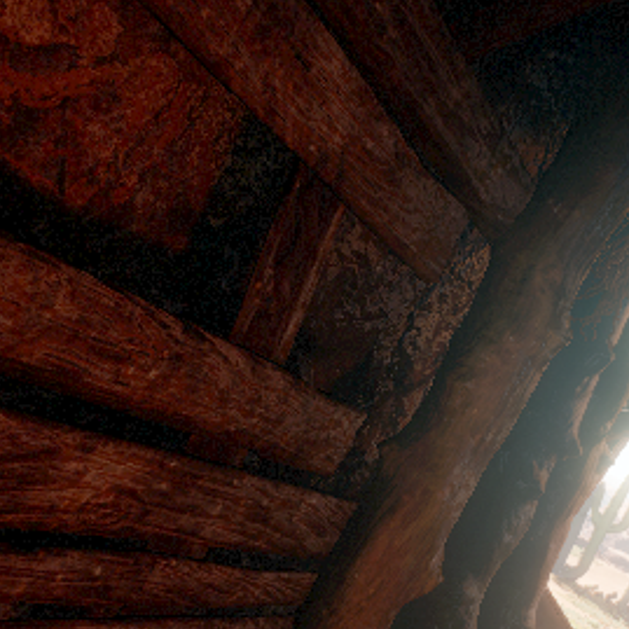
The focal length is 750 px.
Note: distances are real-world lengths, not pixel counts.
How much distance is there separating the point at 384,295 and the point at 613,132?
100 centimetres

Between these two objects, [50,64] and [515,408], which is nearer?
[50,64]

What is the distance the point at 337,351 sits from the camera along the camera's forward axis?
2993mm

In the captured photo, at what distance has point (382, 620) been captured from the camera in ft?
8.36

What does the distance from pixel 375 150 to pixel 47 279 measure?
0.93 m

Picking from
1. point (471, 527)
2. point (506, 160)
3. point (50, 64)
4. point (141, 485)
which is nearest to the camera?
point (50, 64)

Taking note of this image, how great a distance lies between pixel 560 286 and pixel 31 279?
182cm

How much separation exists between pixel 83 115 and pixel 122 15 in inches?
8.8

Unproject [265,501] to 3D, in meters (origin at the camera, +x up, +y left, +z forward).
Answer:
(-0.57, 0.15, 2.20)

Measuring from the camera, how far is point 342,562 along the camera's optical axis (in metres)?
2.53

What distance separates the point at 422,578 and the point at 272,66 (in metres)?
1.80

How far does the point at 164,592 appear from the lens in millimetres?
2007

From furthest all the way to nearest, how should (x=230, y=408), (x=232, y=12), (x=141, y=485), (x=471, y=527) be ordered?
(x=471, y=527) > (x=230, y=408) > (x=141, y=485) > (x=232, y=12)

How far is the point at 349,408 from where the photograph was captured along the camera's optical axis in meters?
2.33

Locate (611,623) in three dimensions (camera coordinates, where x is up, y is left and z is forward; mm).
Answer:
(-8794, -8405, 20291)

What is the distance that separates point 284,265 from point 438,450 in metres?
0.94

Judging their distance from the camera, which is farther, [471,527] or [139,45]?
[471,527]

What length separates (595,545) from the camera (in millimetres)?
24831

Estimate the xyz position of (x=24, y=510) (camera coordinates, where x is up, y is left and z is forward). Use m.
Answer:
(-0.42, 0.61, 1.55)

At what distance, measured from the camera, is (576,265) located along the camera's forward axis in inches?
104

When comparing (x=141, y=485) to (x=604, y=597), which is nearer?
(x=141, y=485)

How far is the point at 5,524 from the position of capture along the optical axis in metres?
1.53

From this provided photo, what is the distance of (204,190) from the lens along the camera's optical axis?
222 cm
